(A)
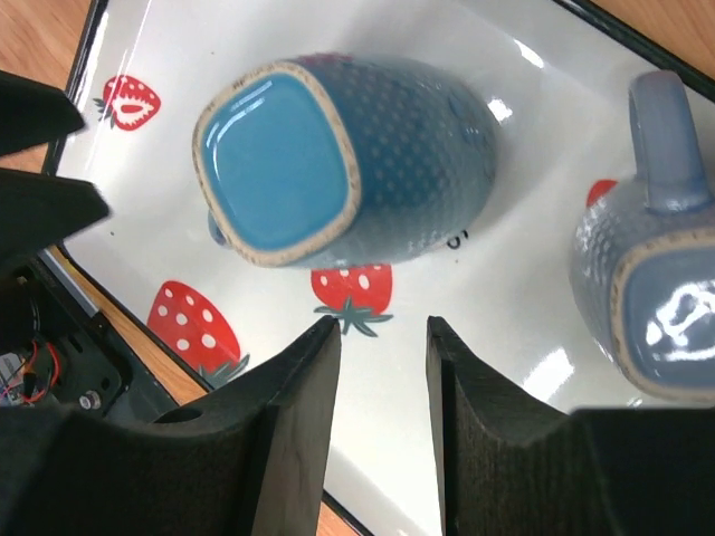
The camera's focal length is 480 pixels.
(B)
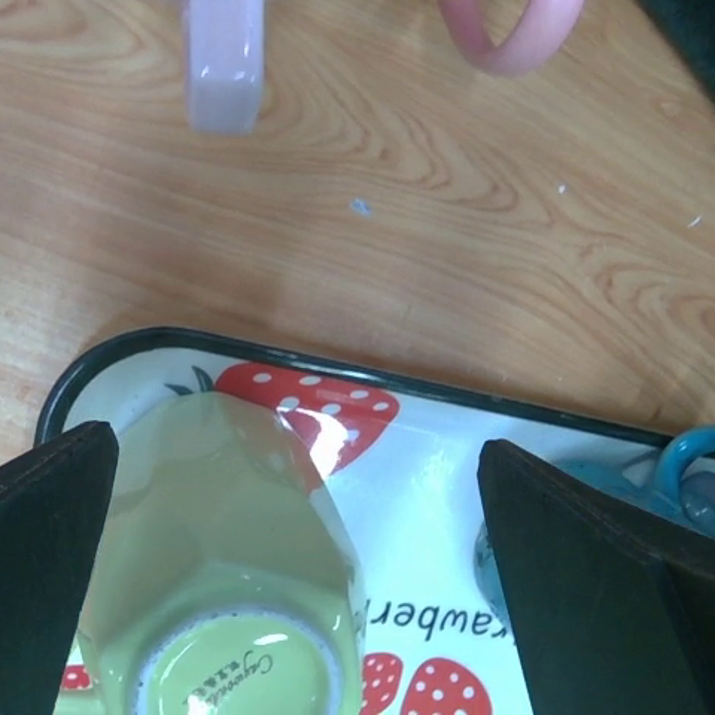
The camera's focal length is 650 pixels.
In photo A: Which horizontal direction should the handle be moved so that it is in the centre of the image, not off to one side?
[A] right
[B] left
B
